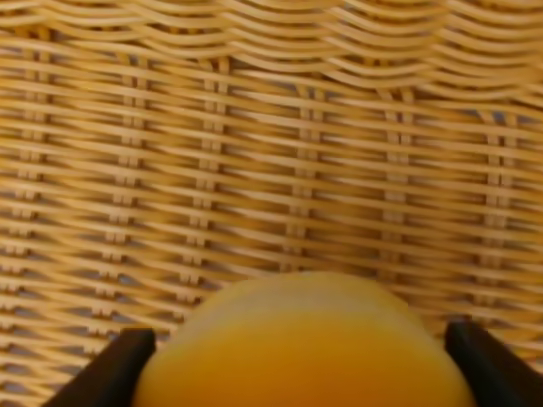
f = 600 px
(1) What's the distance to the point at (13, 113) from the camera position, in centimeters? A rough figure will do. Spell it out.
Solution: seventeen centimetres
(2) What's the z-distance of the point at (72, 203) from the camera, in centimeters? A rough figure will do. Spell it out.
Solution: seventeen centimetres
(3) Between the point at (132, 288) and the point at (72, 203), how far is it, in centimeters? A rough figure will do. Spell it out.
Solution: three centimetres
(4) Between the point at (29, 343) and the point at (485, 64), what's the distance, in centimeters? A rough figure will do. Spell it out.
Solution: fifteen centimetres
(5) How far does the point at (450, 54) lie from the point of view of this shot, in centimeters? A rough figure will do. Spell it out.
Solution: sixteen centimetres
